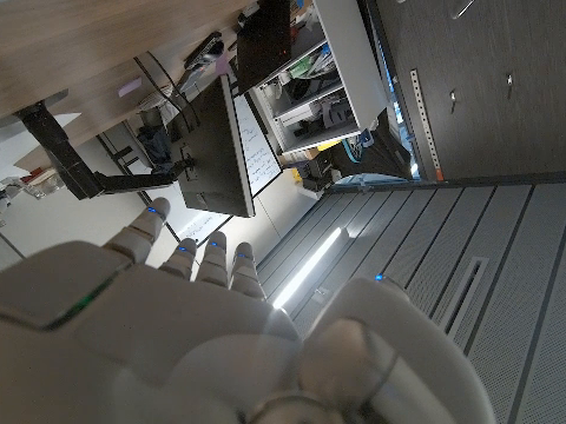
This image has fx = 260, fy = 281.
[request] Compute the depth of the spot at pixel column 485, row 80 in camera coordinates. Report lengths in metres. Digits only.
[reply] 1.67
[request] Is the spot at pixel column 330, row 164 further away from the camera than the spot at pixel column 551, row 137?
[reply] Yes.
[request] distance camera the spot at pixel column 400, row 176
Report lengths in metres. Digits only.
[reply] 2.29
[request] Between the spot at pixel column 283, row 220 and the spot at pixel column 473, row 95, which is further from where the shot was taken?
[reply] spot at pixel column 283, row 220
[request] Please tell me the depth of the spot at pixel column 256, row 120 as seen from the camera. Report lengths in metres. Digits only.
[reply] 2.22
